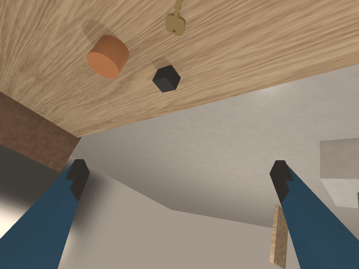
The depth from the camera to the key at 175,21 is eleven inches.
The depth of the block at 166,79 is thirteen inches.
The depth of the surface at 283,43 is ten inches.
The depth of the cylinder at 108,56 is twelve inches.
